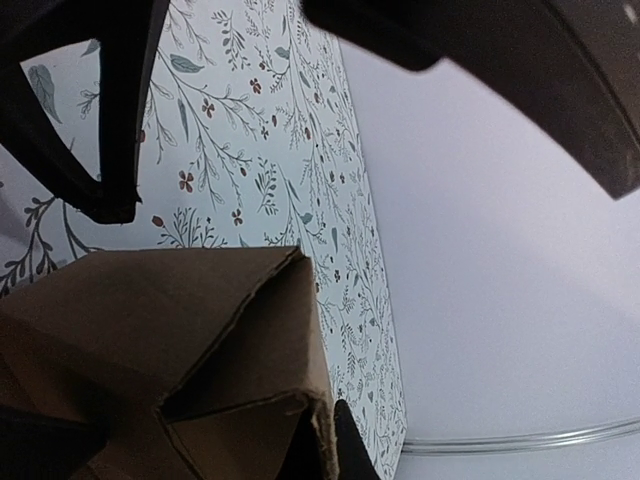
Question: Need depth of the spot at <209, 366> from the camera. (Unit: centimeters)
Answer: 5.2cm

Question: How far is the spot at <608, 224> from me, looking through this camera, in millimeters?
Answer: 463mm

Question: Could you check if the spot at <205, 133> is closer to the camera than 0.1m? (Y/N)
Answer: N

